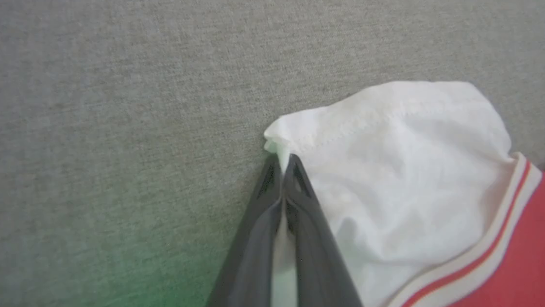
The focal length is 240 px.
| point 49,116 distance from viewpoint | 82 mm |
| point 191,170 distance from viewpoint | 87 mm |
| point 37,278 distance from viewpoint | 73 mm |
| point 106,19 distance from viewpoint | 93 mm |
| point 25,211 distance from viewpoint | 76 mm |
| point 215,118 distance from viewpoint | 92 mm |
